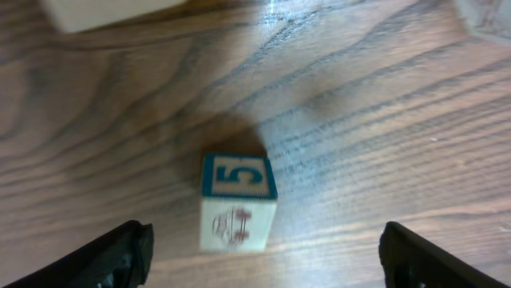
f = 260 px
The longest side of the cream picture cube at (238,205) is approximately 41mm.
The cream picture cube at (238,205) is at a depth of 97mm.
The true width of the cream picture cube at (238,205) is 28mm.
